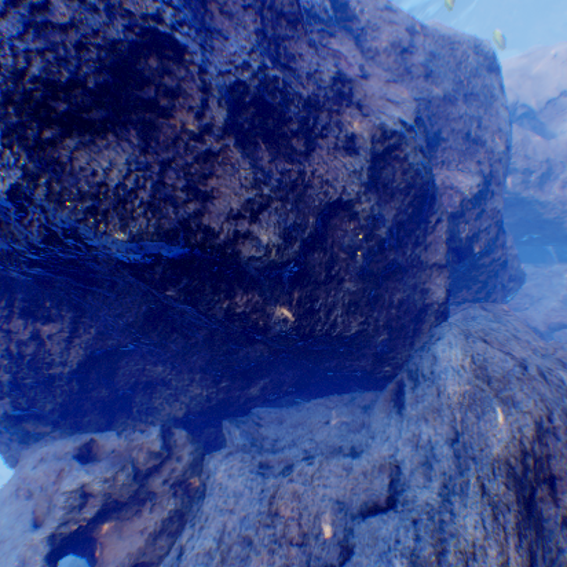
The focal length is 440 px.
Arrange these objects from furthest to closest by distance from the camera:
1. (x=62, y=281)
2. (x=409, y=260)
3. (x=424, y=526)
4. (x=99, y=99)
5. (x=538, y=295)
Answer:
(x=538, y=295)
(x=409, y=260)
(x=62, y=281)
(x=424, y=526)
(x=99, y=99)

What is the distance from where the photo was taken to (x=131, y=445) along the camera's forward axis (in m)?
4.96

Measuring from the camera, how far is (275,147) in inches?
154

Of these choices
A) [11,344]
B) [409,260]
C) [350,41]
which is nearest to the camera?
[11,344]

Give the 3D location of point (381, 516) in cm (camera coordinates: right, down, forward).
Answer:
(85, 200, 355)

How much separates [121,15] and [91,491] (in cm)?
431

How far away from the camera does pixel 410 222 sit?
16.9 feet

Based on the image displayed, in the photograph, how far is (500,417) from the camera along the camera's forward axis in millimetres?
4025

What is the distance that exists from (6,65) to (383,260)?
3437 millimetres

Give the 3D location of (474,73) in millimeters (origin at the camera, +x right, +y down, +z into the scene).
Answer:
(3269, -3524, 7802)

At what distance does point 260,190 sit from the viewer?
3.65 meters

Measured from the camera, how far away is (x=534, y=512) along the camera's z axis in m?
3.50

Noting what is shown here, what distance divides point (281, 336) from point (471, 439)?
204cm

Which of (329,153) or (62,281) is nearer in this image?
(62,281)

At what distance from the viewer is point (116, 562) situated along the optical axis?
4.58 meters

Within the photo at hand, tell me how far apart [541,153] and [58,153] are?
35.7ft

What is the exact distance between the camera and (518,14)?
34259mm

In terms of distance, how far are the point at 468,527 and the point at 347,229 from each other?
2.81 metres

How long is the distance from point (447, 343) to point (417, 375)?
0.50 metres

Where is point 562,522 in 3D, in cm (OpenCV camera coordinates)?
(241, 207, 352)

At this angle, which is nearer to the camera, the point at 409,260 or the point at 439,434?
the point at 439,434

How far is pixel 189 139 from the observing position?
3439 mm

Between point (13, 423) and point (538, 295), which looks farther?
point (538, 295)
